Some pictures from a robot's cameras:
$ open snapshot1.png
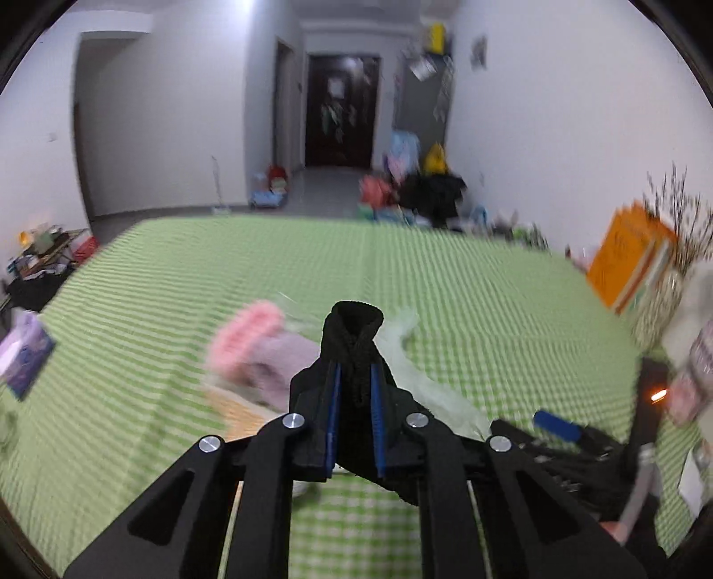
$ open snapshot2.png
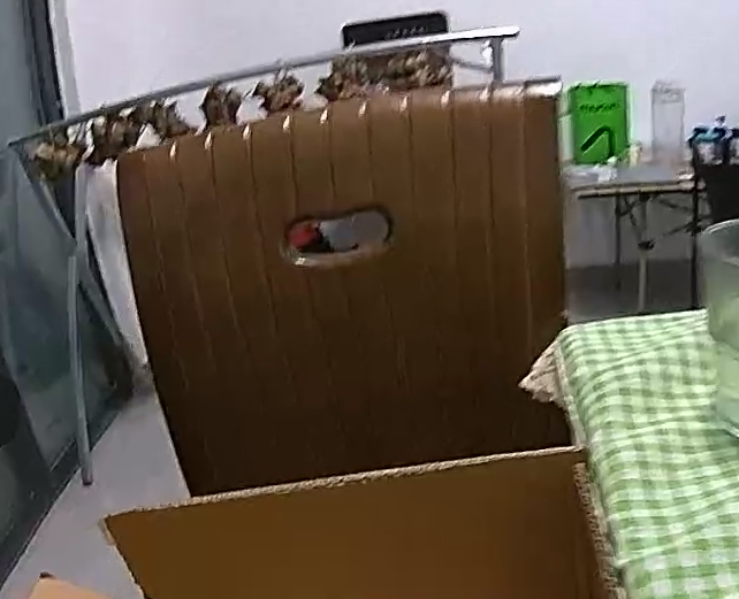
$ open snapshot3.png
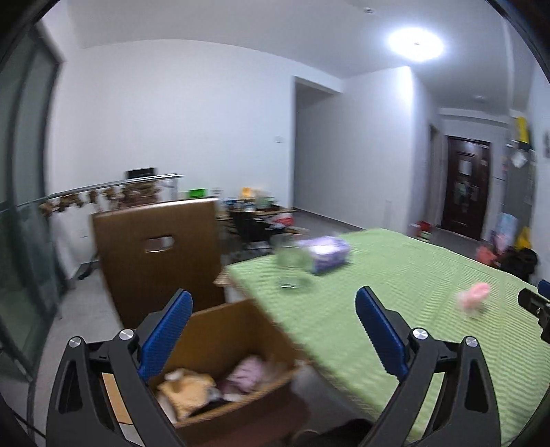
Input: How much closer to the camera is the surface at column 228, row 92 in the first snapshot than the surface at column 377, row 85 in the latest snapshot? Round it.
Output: 0.6 m
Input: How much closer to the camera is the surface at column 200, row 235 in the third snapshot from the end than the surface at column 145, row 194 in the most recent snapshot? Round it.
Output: 1.1 m
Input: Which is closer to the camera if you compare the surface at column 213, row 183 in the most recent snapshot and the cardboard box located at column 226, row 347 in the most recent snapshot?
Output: The cardboard box located at column 226, row 347 in the most recent snapshot
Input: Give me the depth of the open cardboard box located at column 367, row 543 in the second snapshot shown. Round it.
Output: Approximately 0.4 m
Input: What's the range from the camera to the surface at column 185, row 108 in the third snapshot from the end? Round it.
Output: Approximately 1.9 m
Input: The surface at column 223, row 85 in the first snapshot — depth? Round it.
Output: Approximately 1.8 m
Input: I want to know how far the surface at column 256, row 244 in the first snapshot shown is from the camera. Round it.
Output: Approximately 0.5 m
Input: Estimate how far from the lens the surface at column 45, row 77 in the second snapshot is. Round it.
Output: Approximately 2.0 m
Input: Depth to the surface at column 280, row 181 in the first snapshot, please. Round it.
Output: Approximately 2.8 m
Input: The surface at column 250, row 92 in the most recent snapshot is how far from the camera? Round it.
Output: Approximately 2.3 m
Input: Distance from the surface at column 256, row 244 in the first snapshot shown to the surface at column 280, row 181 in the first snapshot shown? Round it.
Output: Approximately 2.7 m
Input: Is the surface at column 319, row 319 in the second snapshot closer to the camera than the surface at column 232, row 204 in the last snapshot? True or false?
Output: True
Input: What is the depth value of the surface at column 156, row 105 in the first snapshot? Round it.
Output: Approximately 1.8 m
